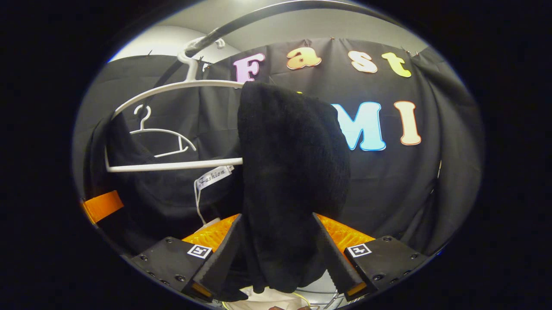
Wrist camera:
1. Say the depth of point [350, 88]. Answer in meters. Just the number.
0.625
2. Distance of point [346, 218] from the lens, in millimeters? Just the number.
713
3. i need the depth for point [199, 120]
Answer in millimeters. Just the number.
989
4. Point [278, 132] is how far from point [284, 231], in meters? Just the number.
0.123
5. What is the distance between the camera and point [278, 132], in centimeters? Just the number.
13.0
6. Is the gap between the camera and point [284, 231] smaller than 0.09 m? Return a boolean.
False
